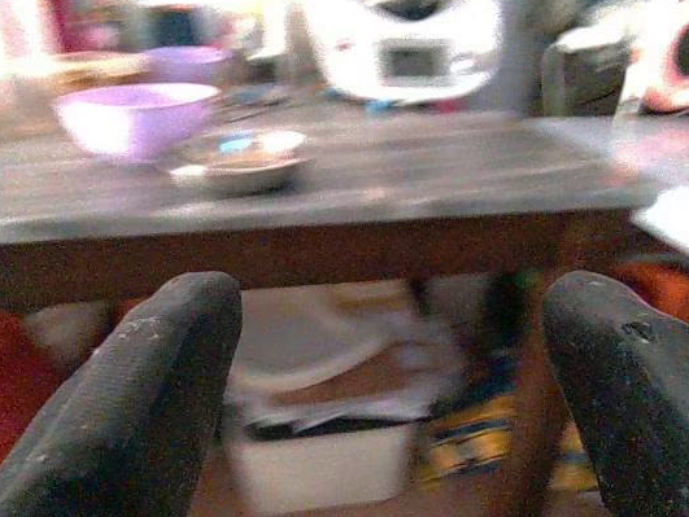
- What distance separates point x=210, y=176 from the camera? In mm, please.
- roughly 428 mm
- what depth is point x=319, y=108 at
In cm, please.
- roughly 80.0 cm
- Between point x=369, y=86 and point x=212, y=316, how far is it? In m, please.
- roughly 0.756 m
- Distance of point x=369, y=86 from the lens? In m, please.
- roughly 0.788 m
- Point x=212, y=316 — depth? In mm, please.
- roughly 84 mm
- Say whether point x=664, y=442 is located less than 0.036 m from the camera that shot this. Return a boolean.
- false
